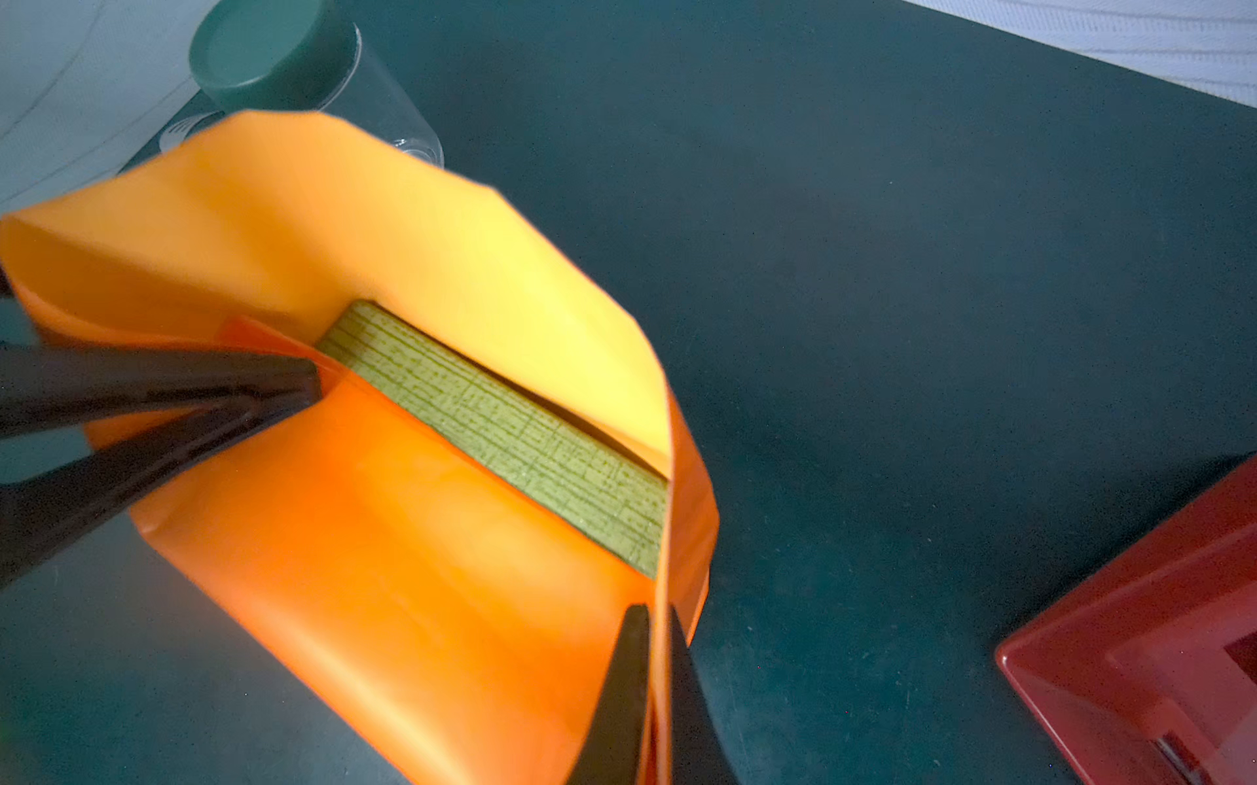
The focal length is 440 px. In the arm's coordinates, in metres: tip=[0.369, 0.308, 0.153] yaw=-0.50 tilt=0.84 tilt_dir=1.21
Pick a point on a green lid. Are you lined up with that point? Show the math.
Green lid: at (272, 53)
Where the gripper would land if it went straight down: (679, 597)
Error right in the image ≈ -0.198 m
Error up in the image ≈ 0.244 m
Image right, in the arm's axes = (cos(yaw), sin(yaw)) = (cos(-0.50), sin(-0.50)) = (0.878, -0.479)
Image up, in the arm's axes = (-sin(yaw), cos(yaw)) = (0.479, 0.878)
Move = error right × image right + error up × image up = -0.198 × (0.878, -0.479) + 0.244 × (0.479, 0.878) = (-0.057, 0.309) m
Goal = tip + move = (0.369, 0.308) + (-0.057, 0.309) = (0.312, 0.617) m
Distance to move = √((-0.057)² + 0.309²) = 0.314 m
Lined up (within 0.02 m)? 0.314 ≥ 0.02, so no
